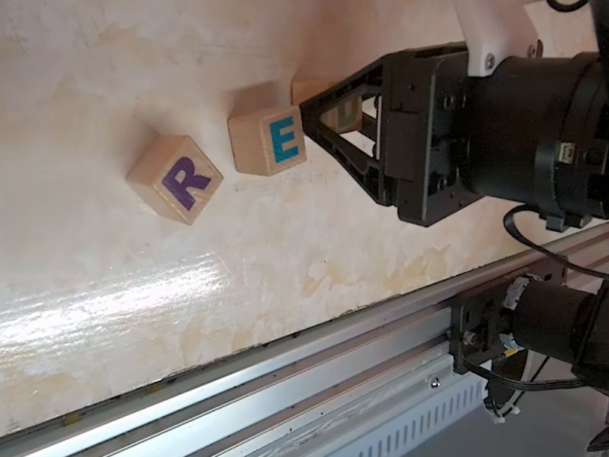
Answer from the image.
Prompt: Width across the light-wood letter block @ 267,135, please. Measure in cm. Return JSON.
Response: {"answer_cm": 4}

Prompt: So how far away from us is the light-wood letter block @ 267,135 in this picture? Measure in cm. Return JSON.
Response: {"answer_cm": 26}

